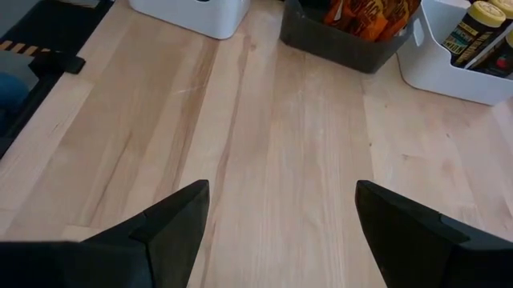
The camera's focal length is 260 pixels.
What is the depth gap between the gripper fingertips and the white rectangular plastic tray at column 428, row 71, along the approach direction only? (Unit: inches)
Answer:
About 12.8 inches
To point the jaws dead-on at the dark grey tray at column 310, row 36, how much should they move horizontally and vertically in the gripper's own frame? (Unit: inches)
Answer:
2.8 inches to the right / 2.9 inches up
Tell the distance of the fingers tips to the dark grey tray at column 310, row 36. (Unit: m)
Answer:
About 0.363 meters
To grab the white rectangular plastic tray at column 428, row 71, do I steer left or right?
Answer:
Right
